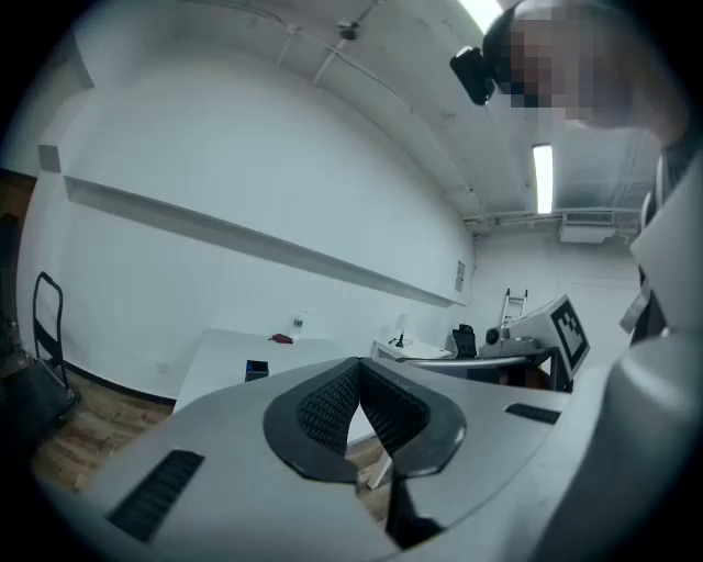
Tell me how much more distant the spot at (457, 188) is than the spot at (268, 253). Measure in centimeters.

78.8

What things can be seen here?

There are black gripper jaws, white tables, a bottle, a small red item, a small dark object, a black chair, a ladder, a hand cart, ceiling lights and a person with a blurred face.

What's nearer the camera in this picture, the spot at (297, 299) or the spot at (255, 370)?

spot at (255, 370)

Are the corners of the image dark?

Yes, the corners are black because of the round wide-angle view.

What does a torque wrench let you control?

How tightly a fastener is turned

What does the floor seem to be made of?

It seems to be wood or a wood-look material.

